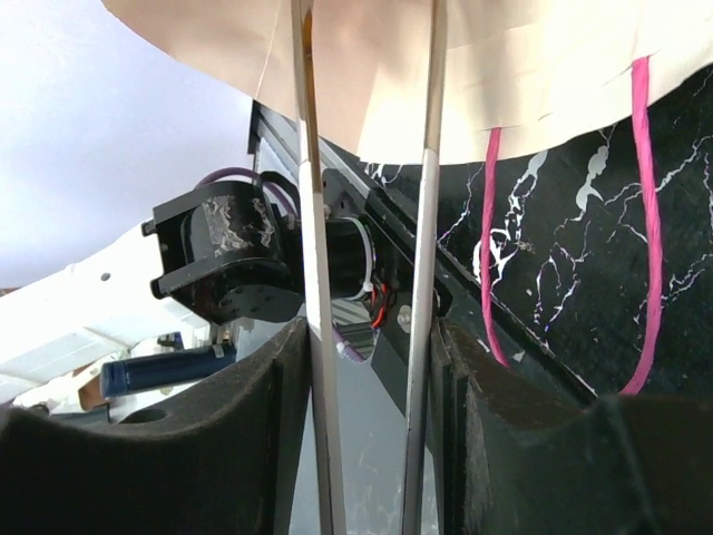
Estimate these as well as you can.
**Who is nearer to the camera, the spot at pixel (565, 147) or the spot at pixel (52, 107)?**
The spot at pixel (565, 147)

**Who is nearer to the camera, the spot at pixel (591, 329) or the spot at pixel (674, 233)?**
The spot at pixel (674, 233)

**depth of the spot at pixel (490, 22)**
Around 15.4 cm

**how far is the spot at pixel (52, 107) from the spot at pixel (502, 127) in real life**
Around 51.6 cm

